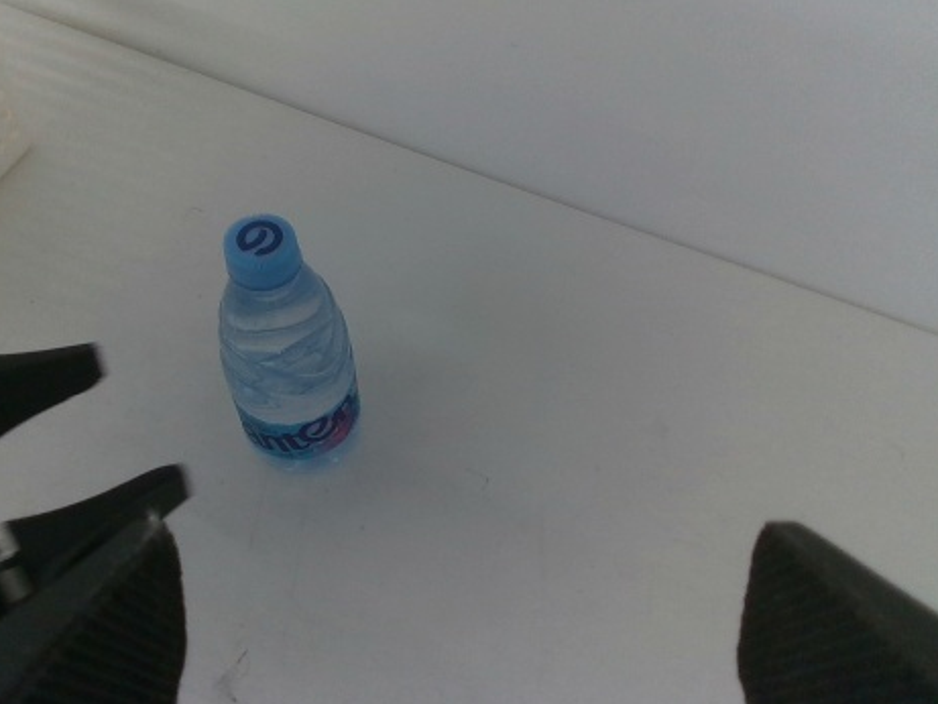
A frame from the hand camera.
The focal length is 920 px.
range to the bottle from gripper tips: 12.7 inches
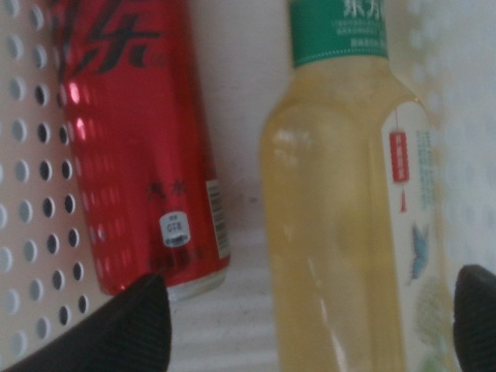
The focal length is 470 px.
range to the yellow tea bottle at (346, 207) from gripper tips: 1.9 inches
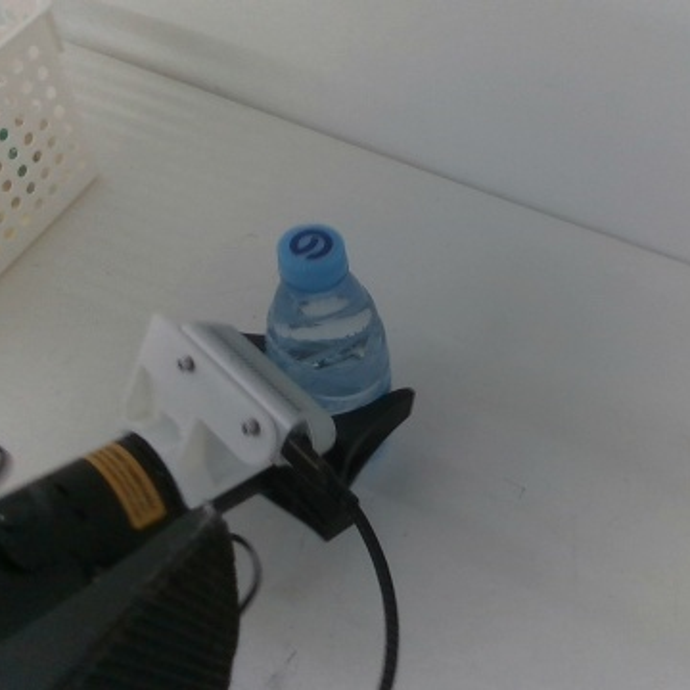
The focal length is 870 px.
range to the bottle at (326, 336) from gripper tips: 12.3 inches
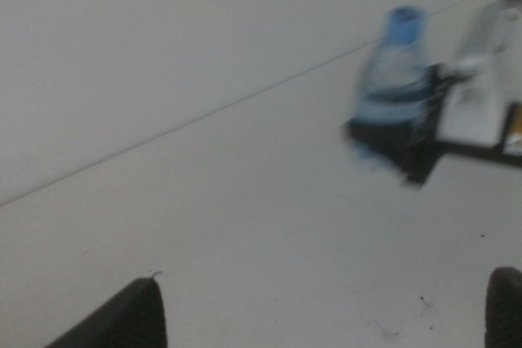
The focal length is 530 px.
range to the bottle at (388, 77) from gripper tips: 12.9 inches
